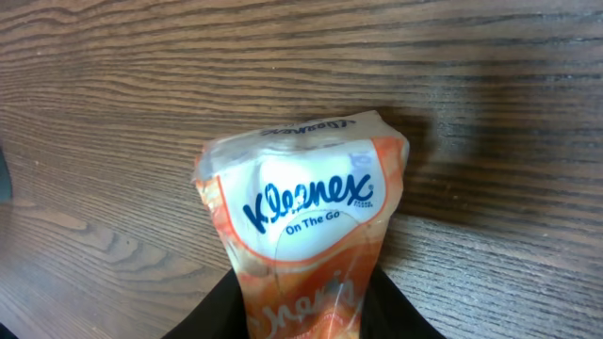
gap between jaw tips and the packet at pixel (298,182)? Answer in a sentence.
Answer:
Measured at the fingertips, my distance to the packet at pixel (298,182) is 4.0 cm.
